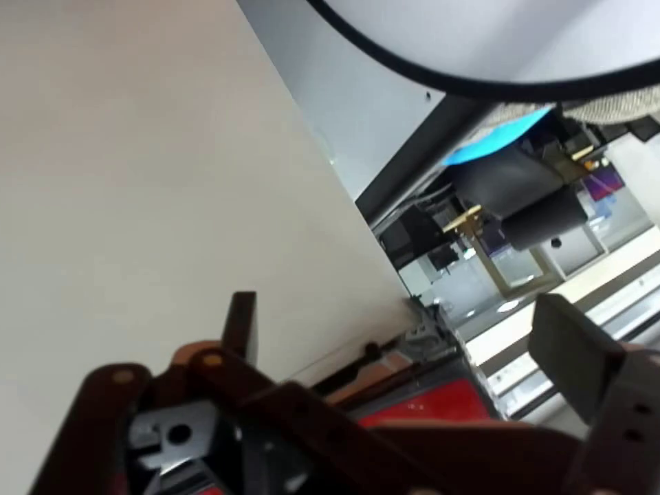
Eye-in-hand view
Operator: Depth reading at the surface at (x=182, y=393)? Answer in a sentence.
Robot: The camera sees the surface at (x=182, y=393) at a depth of 0.110 meters.
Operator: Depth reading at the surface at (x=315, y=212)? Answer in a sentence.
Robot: The camera sees the surface at (x=315, y=212) at a depth of 0.508 meters.
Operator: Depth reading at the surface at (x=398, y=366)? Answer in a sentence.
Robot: The camera sees the surface at (x=398, y=366) at a depth of 0.445 meters.
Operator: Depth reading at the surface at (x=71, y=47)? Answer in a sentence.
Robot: The camera sees the surface at (x=71, y=47) at a depth of 0.541 meters.
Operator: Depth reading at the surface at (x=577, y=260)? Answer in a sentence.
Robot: The camera sees the surface at (x=577, y=260) at a depth of 3.814 meters.
